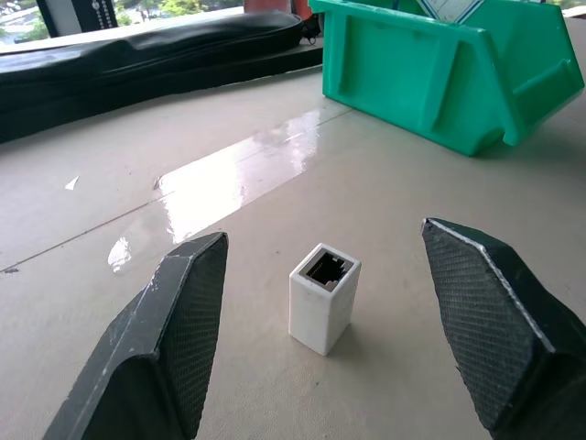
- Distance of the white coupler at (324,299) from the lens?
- 12.0 cm
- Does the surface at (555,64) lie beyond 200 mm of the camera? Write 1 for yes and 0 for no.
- 1
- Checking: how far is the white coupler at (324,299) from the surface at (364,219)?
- 8.9 cm
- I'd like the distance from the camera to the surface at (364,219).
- 19.9 cm
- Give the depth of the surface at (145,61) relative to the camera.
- 33.2 cm
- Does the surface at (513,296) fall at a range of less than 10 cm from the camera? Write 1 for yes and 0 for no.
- 1
